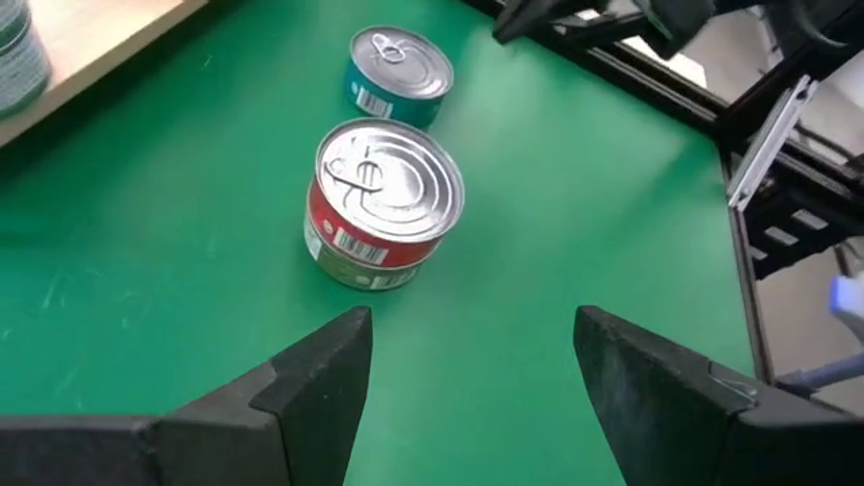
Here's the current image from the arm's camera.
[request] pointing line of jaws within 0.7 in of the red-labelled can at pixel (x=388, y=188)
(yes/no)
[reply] No
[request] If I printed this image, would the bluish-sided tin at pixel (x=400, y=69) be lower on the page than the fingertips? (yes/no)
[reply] No.
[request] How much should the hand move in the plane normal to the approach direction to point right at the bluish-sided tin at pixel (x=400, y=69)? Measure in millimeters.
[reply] You'd move 39 mm to the left and 70 mm up.
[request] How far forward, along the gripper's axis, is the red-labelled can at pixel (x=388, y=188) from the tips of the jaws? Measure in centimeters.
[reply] About 14.1 cm.
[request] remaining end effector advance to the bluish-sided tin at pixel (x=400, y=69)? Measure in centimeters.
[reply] That'd be 27.5 cm.
